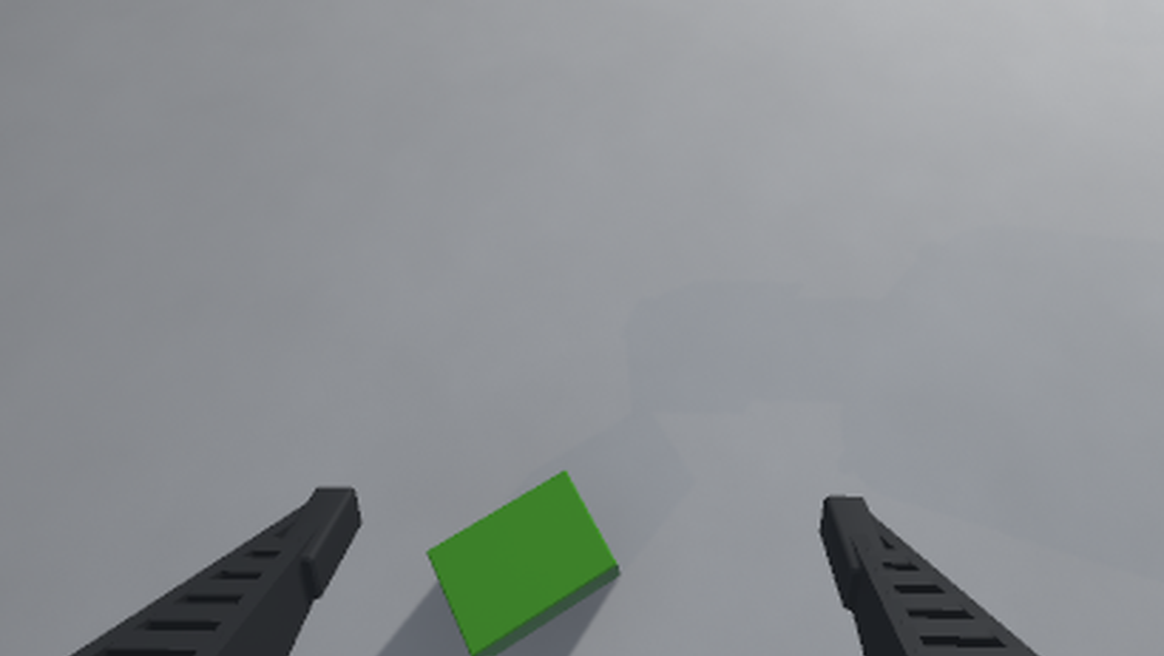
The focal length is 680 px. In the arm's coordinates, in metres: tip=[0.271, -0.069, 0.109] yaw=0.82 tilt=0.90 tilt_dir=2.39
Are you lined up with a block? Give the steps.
Block: at (523, 566)
Going straight down, the gripper lands at: (601, 541)
Error right in the picture ~ -0.019 m
Error up in the picture ~ -0.005 m
Picture right, in the arm's axes = (cos(yaw), sin(yaw)) = (cos(0.82), sin(0.82)) = (0.682, 0.731)
Picture up, in the arm's axes = (-sin(yaw), cos(yaw)) = (-0.731, 0.682)
Move = error right * picture right + error up * picture up = -0.019 * (0.682, 0.731) + (-0.005) * (-0.731, 0.682) = (-0.009, -0.017) m
Target = tip + move = (0.271, -0.069) + (-0.009, -0.017) = (0.262, -0.086) m
Distance to move = sqrt((-0.009)**2 + (-0.017)**2) = 0.019 m
Lined up (within 0.02 m)? 0.019 < 0.02, so yes
